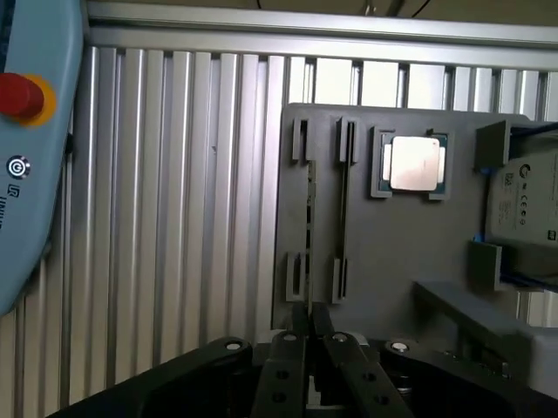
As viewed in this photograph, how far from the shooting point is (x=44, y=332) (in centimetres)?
29.6

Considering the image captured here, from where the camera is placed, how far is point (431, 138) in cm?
27.1

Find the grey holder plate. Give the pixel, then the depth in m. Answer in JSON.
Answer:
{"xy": [392, 252], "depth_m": 0.287}

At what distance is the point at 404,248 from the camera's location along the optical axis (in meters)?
0.287

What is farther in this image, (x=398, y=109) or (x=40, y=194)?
(x=398, y=109)

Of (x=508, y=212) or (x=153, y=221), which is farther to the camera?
(x=153, y=221)

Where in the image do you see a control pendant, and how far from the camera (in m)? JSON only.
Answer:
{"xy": [26, 131], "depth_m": 0.247}

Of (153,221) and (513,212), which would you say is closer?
(513,212)

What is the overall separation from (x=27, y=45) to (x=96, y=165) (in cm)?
9.6

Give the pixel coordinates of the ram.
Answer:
[308,218]

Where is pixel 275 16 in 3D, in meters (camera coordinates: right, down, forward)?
(-0.002, -0.165, 0.285)

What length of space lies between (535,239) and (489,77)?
148mm

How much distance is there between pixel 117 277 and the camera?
298 mm

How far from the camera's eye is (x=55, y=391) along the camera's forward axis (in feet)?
0.976

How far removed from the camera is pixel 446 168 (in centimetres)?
27.4

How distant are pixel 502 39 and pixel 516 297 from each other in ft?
0.722

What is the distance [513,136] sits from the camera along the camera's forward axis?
0.253 m

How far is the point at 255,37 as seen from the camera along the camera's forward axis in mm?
288

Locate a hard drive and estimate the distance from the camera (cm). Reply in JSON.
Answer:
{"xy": [523, 200], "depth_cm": 23.9}

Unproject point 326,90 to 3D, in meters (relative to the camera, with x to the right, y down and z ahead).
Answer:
(0.041, -0.104, 0.289)

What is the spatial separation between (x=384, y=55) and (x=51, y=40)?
0.256 m

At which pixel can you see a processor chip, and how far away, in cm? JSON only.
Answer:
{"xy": [417, 164], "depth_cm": 27.1}
